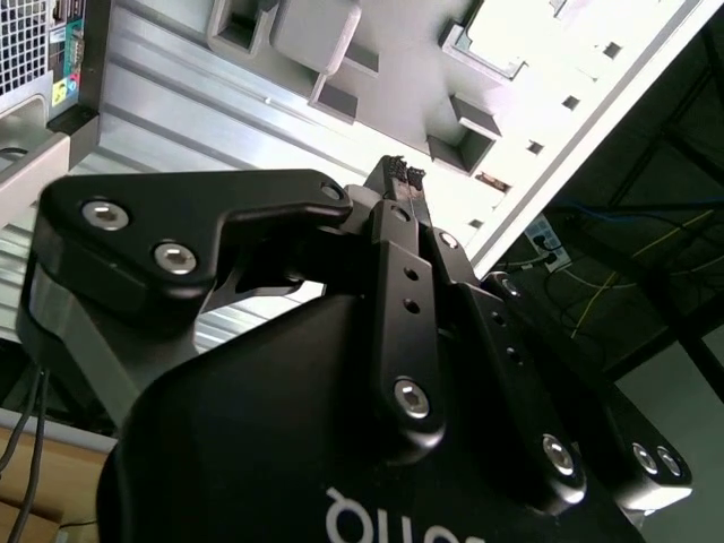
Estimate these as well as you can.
(1) Would you say the spot at pixel 203,334 is behind the spot at pixel 35,151, depth-wise, from the camera's view? Write 1 for yes and 0 for no.
Solution: 1
(2) the spot at pixel 444,445 further from lens than the spot at pixel 636,377
Write 1 for yes and 0 for no.
Solution: 0
(3) How far does the spot at pixel 147,199 lie from the point of view of this shot? Reply in plain English.
Solution: The camera is separated from the spot at pixel 147,199 by 8.2 centimeters.
(4) what depth is the spot at pixel 399,364 at
Reply in plain English.
Solution: The z-distance from the camera to the spot at pixel 399,364 is 7.5 centimeters.
(5) How long would a straight line from the spot at pixel 399,364 to the spot at pixel 203,334 be? Reply in plain English.
Solution: The estimated distance from the spot at pixel 203,334 to the spot at pixel 399,364 is 45.9 centimeters.
(6) Taking 3.6 centimeters as the threshold, is the spot at pixel 386,311 beyond it from the camera? Write 1 for yes and 0 for no.
Solution: 1
